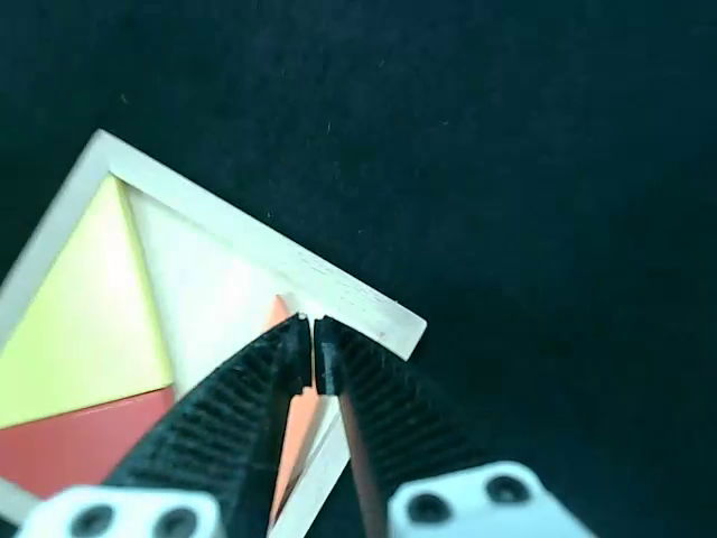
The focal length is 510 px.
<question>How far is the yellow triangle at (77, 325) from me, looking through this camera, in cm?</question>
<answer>16.3 cm.</answer>
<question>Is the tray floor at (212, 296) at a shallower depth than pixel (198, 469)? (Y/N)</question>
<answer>N.</answer>
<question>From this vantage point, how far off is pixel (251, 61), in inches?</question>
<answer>6.6 in.</answer>
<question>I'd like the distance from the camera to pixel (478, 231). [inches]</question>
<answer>6.9 in.</answer>
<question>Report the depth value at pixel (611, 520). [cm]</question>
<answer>17.9 cm.</answer>
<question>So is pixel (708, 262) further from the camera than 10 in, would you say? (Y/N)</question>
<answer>N.</answer>
